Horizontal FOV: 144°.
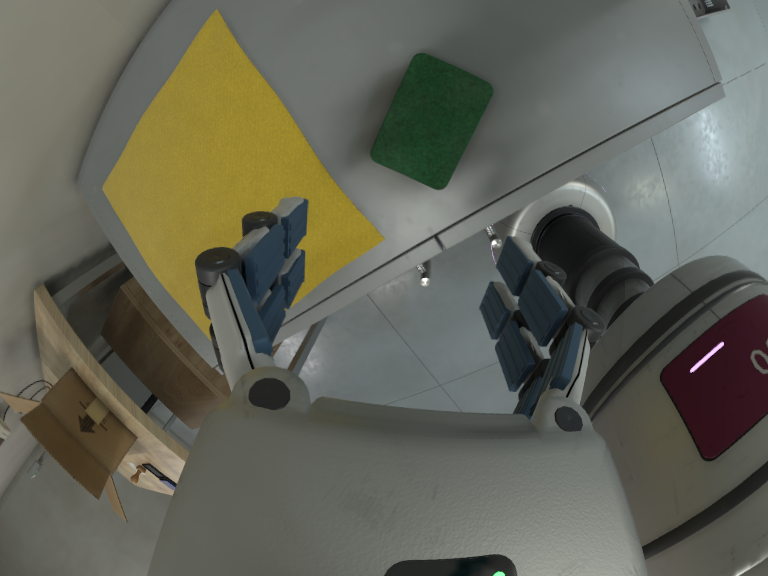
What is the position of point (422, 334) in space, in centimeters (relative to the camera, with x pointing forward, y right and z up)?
(132.5, 16.9, -20.4)

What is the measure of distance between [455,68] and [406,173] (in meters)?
0.090

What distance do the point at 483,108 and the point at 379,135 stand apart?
0.080 metres

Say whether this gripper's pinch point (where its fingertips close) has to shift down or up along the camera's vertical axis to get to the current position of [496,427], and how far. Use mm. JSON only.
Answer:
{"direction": "down", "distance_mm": 39}

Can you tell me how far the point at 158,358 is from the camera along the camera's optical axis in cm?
79.6

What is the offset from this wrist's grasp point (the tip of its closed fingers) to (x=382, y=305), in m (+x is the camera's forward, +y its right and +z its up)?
(1.132, -0.015, -0.084)

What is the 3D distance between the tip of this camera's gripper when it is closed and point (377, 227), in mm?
140

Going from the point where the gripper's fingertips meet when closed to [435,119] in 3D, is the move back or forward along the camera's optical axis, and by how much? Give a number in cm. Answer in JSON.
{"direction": "forward", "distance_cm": 5.0}

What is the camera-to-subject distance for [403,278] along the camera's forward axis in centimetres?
120.4

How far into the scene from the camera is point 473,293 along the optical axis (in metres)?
1.191

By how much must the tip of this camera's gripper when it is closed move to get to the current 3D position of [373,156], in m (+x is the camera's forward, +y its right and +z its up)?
(0.070, -0.017, 0.090)

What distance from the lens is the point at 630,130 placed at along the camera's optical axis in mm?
192

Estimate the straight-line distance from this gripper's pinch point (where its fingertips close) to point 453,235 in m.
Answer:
0.143

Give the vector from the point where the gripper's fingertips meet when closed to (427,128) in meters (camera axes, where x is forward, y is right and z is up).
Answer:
(0.054, 0.023, 0.106)

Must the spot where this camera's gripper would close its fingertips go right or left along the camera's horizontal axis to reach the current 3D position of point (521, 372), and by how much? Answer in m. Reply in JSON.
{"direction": "right", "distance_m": 0.048}

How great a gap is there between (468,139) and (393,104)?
2.39 inches

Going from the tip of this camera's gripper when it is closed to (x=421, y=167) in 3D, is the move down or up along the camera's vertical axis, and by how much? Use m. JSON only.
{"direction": "up", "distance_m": 0.080}

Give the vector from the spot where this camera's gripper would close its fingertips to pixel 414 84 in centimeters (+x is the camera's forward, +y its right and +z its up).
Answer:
(3.9, 1.3, 13.7)

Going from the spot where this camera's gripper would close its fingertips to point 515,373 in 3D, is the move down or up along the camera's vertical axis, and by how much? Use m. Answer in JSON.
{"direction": "down", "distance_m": 0.047}

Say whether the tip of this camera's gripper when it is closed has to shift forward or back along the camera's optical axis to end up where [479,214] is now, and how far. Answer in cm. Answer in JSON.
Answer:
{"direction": "forward", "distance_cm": 11.3}
